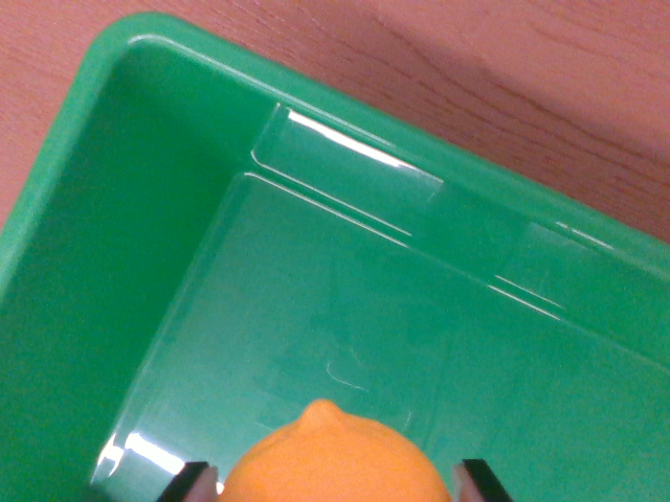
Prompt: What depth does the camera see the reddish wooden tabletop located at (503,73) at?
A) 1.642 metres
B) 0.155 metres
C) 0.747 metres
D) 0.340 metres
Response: D) 0.340 metres

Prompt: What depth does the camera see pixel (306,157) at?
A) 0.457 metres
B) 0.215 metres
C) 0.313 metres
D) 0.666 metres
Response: C) 0.313 metres

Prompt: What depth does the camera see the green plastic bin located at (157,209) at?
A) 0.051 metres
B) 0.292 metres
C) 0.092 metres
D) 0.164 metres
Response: B) 0.292 metres

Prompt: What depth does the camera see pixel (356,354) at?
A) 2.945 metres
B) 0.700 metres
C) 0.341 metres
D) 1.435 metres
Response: C) 0.341 metres

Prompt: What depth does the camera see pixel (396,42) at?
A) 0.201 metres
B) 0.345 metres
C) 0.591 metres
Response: B) 0.345 metres

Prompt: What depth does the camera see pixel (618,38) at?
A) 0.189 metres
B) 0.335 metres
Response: B) 0.335 metres

